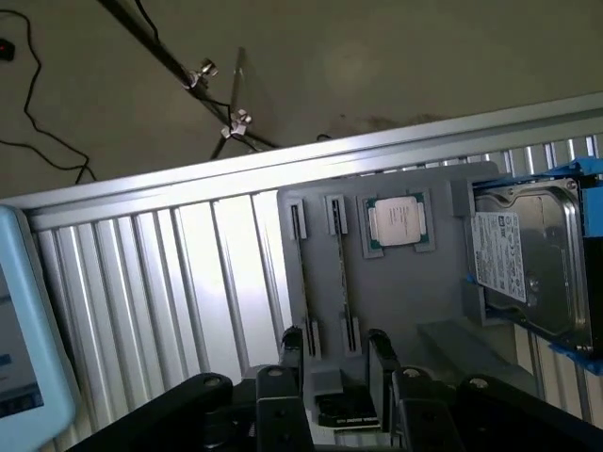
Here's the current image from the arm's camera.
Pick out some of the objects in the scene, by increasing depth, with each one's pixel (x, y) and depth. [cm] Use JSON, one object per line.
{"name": "silver hard drive", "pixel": [527, 249], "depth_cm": 23.7}
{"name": "light blue framed device", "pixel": [40, 395], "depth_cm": 32.3}
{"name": "gray plastic tray", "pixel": [396, 291], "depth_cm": 34.3}

